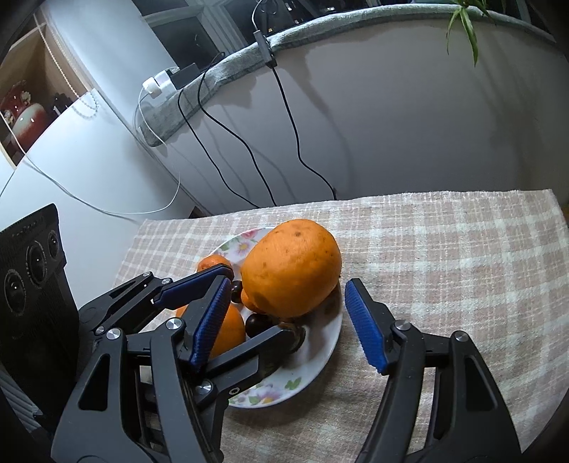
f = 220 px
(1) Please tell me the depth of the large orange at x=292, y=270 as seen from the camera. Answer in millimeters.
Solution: 124 millimeters
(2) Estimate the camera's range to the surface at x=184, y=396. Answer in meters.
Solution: 0.042 meters
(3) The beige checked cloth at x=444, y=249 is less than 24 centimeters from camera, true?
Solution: yes
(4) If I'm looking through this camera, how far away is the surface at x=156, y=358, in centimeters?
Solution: 5.4 centimeters
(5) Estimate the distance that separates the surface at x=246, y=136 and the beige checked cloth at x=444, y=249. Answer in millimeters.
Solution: 402 millimeters
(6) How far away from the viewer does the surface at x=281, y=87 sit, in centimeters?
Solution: 28.8 centimeters
